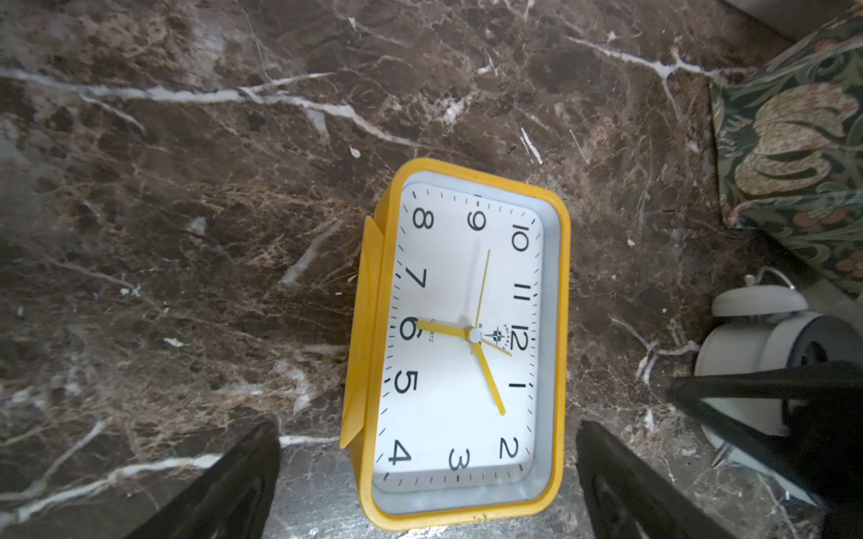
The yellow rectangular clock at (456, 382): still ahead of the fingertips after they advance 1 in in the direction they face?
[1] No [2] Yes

[2]

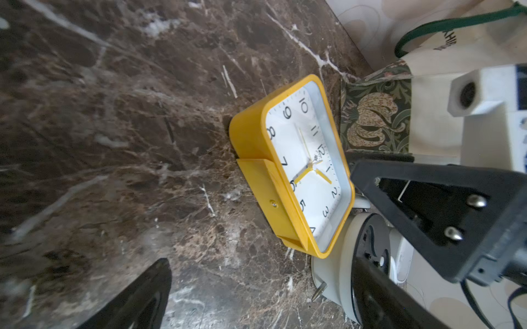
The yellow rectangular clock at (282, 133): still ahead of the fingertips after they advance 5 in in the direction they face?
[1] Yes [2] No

[2]

